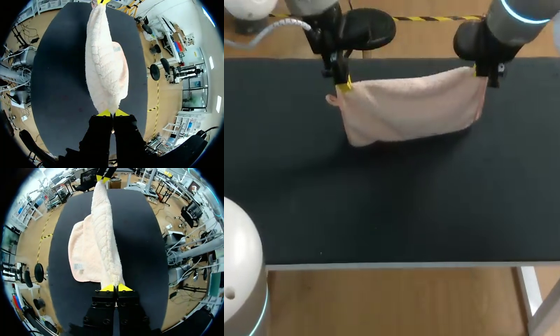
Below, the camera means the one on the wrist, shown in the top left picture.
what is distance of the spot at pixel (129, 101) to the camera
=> About 38.9 cm.
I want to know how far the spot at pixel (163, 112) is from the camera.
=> About 170.7 cm.
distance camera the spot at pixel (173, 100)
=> About 209.4 cm.
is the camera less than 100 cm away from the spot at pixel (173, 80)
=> No.
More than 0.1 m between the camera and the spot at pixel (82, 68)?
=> Yes.
